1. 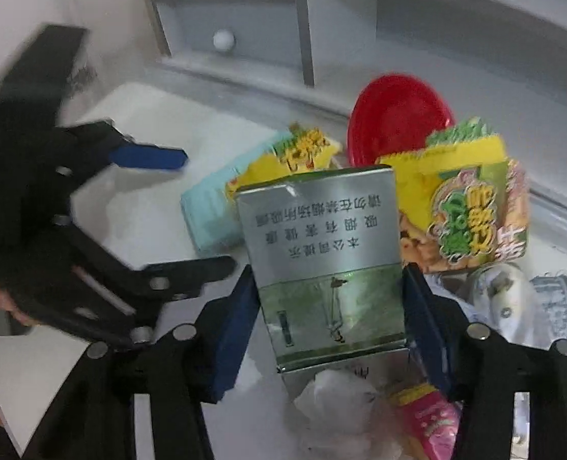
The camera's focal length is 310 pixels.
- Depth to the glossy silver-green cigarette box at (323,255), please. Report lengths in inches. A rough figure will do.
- It's roughly 4 inches from the lens.
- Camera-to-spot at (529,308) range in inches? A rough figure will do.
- I'd say 4 inches.
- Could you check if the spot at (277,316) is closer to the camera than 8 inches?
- yes
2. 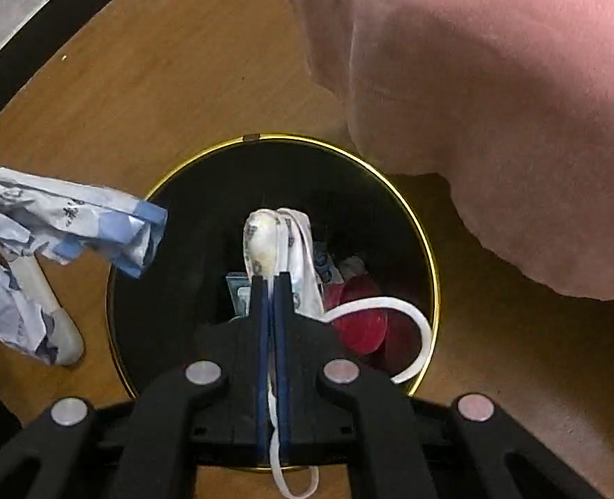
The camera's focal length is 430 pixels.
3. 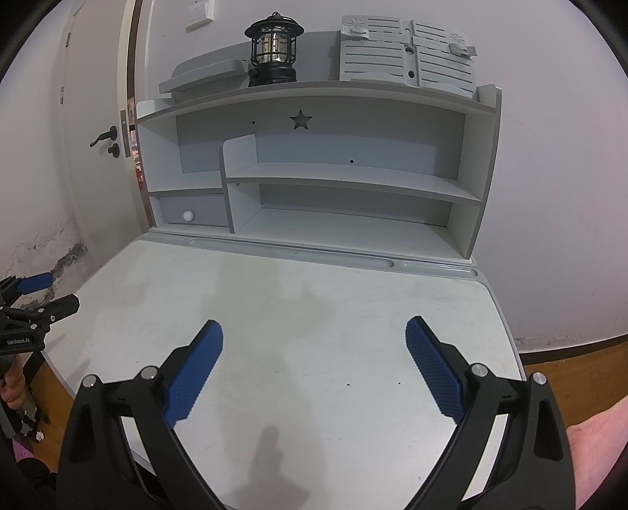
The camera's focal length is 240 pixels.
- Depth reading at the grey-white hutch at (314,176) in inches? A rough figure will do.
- The camera is 16 inches from the grey-white hutch at (314,176).
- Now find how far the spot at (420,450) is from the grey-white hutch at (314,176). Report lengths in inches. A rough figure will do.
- They're about 17 inches apart.
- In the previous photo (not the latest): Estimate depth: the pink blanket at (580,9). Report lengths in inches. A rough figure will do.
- Depth: 5 inches.
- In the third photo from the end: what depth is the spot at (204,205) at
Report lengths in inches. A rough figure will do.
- I'd say 8 inches.
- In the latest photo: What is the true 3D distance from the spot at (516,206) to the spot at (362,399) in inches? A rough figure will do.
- That's roughly 23 inches.
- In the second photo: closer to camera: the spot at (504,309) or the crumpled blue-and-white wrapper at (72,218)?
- Pretty sure it's the crumpled blue-and-white wrapper at (72,218).
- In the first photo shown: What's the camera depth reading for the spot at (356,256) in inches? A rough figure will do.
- Estimated at 4 inches.
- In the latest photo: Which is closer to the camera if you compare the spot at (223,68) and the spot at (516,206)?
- The spot at (223,68) is nearer the lens.
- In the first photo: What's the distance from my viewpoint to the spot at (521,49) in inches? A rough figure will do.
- Around 9 inches.
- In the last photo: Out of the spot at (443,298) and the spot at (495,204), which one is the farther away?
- I'd go with the spot at (495,204).
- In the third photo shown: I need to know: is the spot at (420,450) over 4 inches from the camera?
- yes
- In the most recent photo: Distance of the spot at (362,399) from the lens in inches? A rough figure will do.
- The camera is 8 inches from the spot at (362,399).
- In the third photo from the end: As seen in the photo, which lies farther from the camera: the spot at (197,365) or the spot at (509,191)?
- The spot at (509,191) is further.
